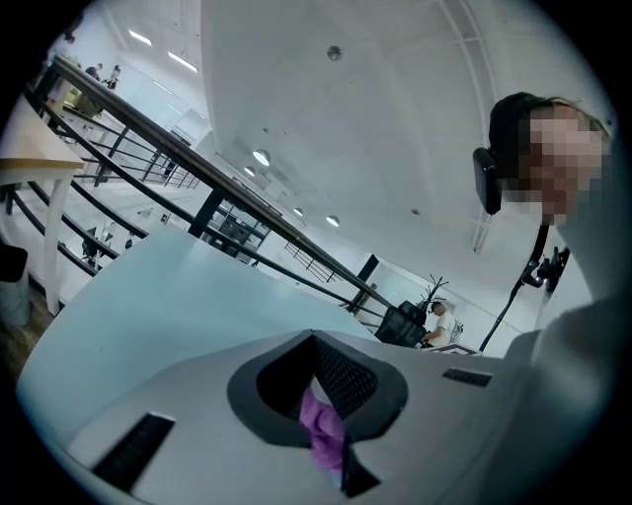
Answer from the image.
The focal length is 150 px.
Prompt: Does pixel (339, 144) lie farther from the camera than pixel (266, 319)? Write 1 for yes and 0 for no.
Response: 1

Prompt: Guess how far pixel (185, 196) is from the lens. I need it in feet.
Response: 13.5

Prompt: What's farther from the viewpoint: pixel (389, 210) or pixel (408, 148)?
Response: pixel (389, 210)

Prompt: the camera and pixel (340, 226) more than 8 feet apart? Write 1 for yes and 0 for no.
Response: 1

